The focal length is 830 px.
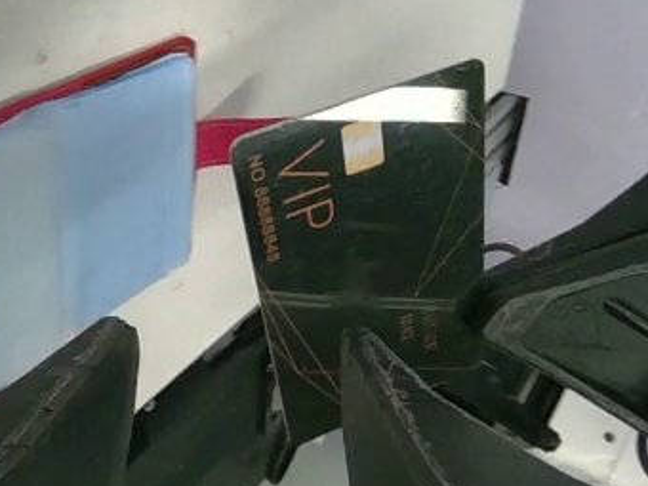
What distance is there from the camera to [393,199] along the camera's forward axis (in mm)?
185

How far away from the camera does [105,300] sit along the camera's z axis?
0.324 metres

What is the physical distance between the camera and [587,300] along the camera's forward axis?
0.680ft

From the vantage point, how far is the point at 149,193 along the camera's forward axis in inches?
12.60

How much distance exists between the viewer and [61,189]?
277mm

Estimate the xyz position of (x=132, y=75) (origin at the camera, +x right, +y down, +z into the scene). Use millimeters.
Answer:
(-69, -60, 289)

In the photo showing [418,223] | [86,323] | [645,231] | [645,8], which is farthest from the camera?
[645,8]

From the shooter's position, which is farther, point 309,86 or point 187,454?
point 187,454

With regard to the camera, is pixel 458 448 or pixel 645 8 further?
pixel 645 8

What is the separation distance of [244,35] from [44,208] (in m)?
0.126

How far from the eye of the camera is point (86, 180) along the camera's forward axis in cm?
28.7

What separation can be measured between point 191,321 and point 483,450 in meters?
0.327

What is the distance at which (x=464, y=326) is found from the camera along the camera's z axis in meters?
0.201

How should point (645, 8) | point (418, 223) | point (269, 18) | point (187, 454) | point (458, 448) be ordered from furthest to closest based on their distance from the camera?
point (645, 8)
point (187, 454)
point (269, 18)
point (418, 223)
point (458, 448)

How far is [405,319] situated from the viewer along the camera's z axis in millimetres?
197

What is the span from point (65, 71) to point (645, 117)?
0.560 m

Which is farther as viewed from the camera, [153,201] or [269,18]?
[269,18]

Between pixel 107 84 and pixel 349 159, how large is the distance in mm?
135

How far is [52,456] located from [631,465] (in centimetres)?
47.4

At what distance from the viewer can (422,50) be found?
0.530 metres

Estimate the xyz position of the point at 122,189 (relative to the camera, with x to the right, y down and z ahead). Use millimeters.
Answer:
(-76, -20, 306)

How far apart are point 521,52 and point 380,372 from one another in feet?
2.169

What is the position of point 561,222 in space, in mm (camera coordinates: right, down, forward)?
(220, -19, 790)
